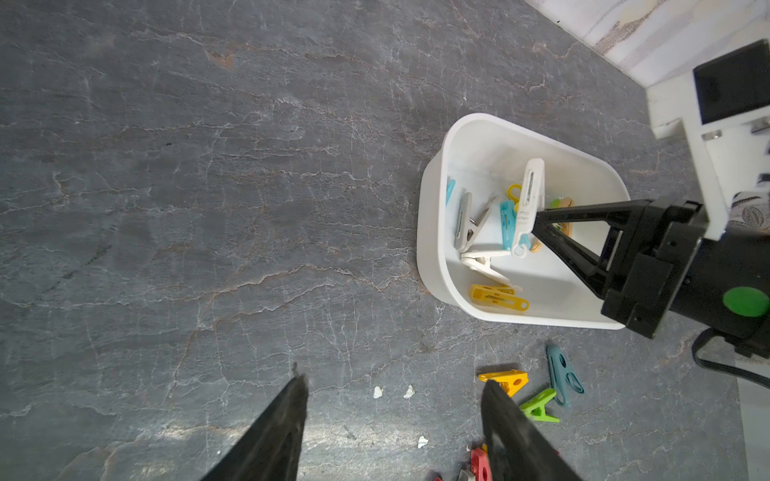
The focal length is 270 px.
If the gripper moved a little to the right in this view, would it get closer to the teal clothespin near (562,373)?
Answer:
yes
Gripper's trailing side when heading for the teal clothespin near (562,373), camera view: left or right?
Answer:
left
